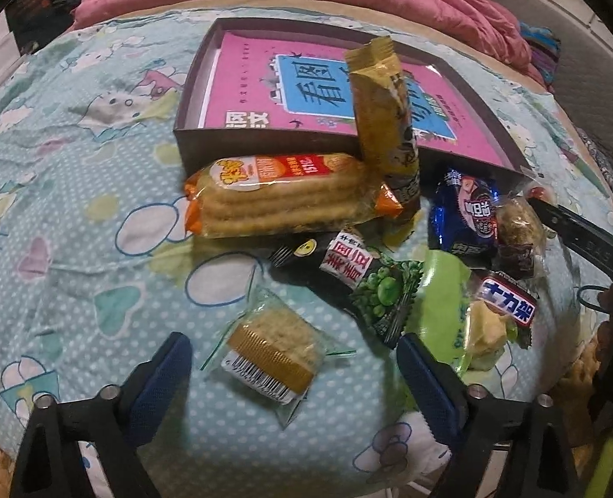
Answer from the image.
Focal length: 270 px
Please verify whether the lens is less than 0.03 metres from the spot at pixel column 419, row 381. no
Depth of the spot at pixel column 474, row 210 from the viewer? about 0.157 metres
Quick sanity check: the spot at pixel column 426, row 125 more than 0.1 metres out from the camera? yes
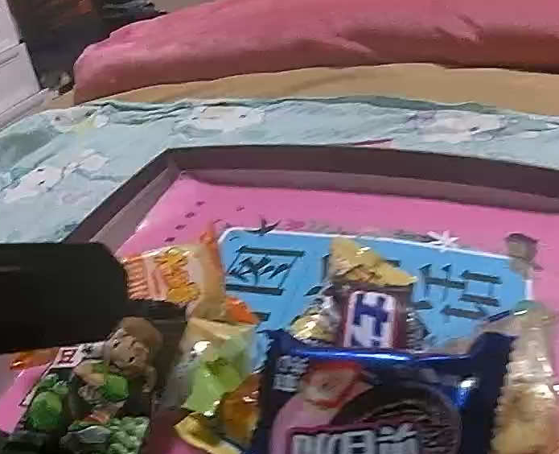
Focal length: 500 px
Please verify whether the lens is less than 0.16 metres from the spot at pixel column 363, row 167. no
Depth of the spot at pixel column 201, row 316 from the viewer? about 0.184 metres
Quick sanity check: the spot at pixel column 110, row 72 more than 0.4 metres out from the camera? yes
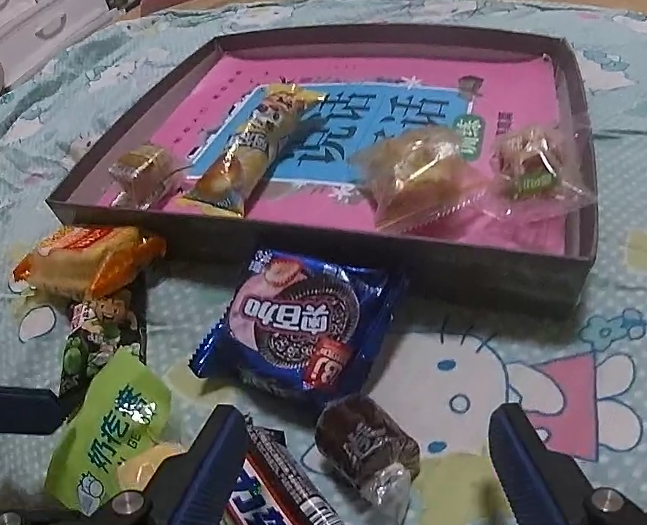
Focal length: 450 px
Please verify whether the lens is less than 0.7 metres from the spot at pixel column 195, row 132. yes
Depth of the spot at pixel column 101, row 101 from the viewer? about 0.418 metres
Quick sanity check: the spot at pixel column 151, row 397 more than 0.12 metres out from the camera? yes
